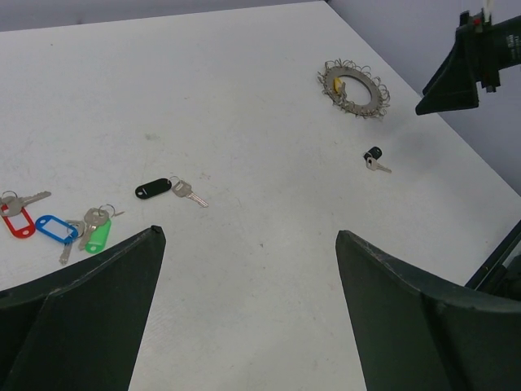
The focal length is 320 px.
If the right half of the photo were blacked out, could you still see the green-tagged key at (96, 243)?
yes
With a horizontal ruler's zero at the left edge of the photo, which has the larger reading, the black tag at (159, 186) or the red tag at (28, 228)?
the black tag
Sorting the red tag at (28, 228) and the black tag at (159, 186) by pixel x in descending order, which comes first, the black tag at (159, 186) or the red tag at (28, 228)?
the black tag
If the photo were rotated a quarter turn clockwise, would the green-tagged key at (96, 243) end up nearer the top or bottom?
top
